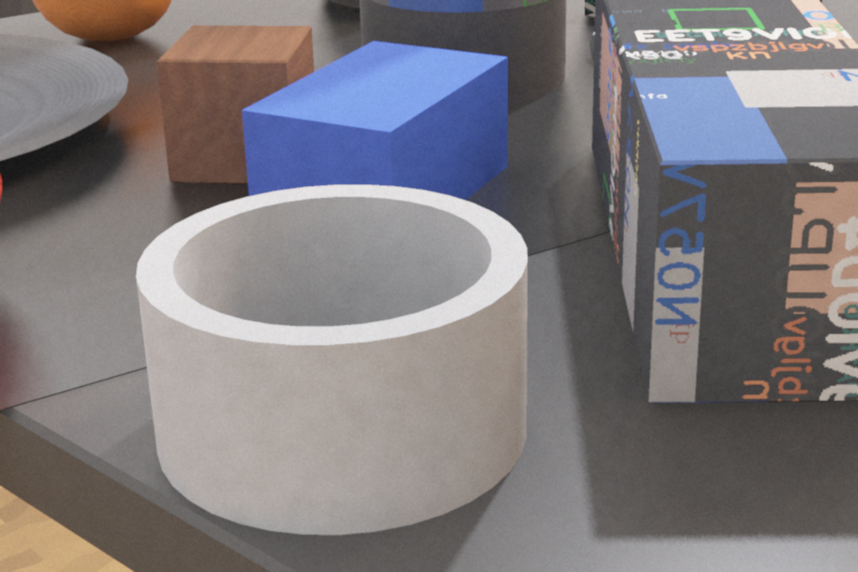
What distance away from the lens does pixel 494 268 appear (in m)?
0.341

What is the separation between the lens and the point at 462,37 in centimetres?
58.6

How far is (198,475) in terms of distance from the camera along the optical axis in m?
0.336

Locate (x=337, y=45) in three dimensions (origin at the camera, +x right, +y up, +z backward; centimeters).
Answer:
(-4.3, 11.3, -68.9)

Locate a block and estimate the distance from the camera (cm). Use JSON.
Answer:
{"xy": [384, 123], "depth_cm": 45.6}

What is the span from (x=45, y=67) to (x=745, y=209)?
37.3 centimetres

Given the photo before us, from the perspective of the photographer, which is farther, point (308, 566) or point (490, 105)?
point (490, 105)

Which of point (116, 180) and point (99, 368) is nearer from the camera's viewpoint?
point (99, 368)

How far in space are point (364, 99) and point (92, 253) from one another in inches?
3.98

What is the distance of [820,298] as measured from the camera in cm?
36.4

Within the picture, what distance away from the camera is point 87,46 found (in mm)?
698

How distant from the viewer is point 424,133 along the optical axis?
471 mm

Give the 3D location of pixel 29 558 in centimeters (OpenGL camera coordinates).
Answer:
(-40.8, -27.8, -150.1)

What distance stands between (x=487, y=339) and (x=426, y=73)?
0.643 ft

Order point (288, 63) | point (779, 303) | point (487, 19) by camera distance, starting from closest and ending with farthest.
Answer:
point (779, 303) → point (288, 63) → point (487, 19)

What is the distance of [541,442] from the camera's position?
36.3 cm

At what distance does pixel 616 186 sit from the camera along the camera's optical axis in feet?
1.499

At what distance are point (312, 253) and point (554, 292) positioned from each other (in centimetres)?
8.5
